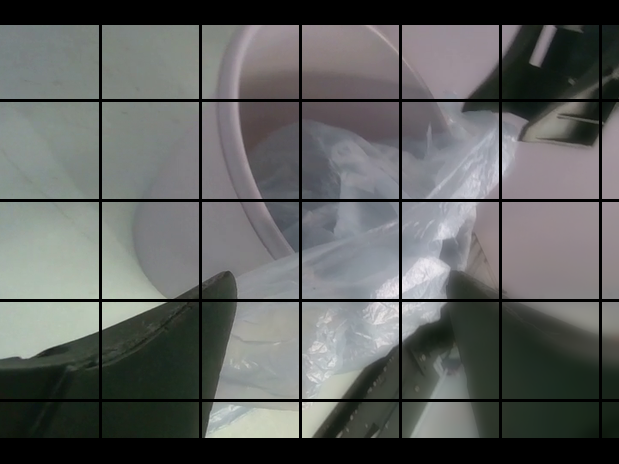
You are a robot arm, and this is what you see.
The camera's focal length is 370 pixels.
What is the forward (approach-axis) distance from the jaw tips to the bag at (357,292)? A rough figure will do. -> 0.02 meters.
